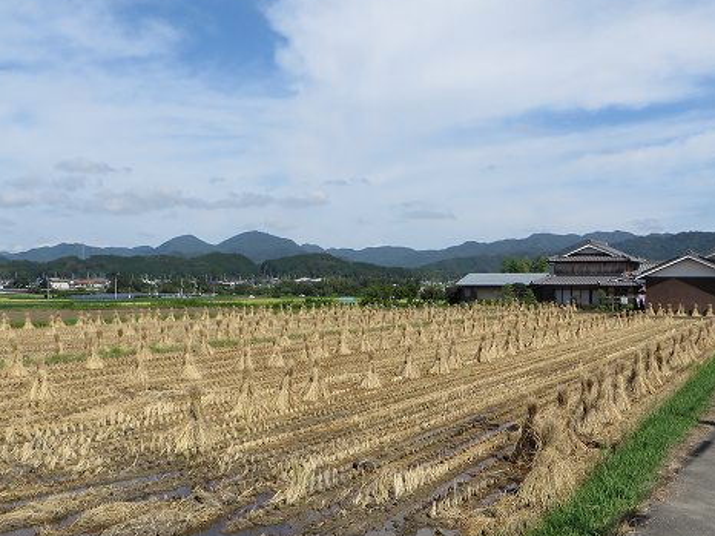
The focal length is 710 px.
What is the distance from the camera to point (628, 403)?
1310cm

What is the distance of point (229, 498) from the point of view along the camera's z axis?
25.8 ft

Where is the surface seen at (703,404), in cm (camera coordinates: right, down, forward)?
(660, 263, 1366)

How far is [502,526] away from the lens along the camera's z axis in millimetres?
6964

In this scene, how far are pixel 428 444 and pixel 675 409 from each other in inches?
198

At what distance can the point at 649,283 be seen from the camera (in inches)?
1995

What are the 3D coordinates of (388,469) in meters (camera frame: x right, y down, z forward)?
(0.41, 2.65, 9.16)

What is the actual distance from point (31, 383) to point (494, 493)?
405 inches

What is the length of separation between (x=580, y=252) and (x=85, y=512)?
186 ft

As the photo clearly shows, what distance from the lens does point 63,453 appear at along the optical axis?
31.6 ft

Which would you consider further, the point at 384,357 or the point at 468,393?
the point at 384,357

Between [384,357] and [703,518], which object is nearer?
[703,518]

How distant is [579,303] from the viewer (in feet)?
183

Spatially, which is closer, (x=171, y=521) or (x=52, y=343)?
(x=171, y=521)

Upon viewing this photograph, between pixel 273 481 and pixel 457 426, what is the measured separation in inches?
176

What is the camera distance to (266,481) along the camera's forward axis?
28.1ft

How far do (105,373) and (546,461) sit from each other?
12.7 metres

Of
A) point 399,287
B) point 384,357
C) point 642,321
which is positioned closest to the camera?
point 384,357

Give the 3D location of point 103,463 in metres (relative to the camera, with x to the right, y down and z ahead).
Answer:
(-3.45, 2.65, 9.33)

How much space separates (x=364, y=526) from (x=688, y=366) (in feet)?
50.1

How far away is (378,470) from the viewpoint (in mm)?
9178

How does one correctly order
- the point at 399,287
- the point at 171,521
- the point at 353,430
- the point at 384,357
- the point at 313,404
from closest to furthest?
the point at 171,521 → the point at 353,430 → the point at 313,404 → the point at 384,357 → the point at 399,287

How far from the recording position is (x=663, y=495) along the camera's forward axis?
7.99 metres
